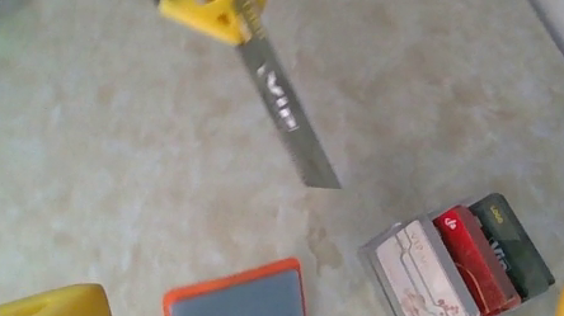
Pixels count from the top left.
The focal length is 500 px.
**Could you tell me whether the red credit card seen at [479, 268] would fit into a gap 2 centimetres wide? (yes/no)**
No.

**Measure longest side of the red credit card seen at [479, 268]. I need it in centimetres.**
Roughly 9 centimetres.

